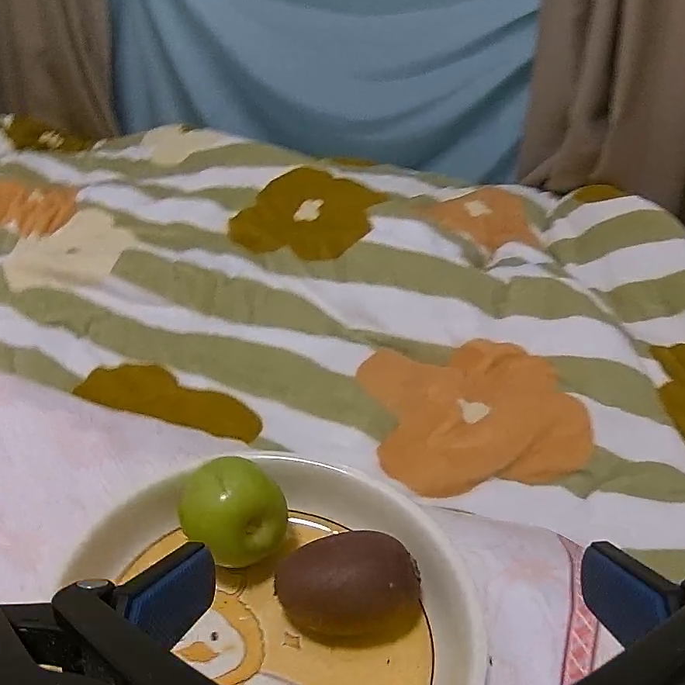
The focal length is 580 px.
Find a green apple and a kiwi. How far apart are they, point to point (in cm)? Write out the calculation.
Green apple: pixel (231, 510), depth ≈ 25.5 cm
Kiwi: pixel (347, 582), depth ≈ 24.4 cm
Offset across the image ≈ 6.1 cm
Depth offset = 25.5 − 24.4 = 1.1 cm
Total distance = √(offset across the image² + depth offset²) = √(6.1² + 1.1²) = 6.2 cm
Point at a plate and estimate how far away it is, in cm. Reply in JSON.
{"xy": [462, 600], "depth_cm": 25.0}
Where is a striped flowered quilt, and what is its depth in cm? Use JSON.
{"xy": [353, 321], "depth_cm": 75.4}
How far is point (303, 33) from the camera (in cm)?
120.3
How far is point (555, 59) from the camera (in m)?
0.960
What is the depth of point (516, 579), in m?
0.294
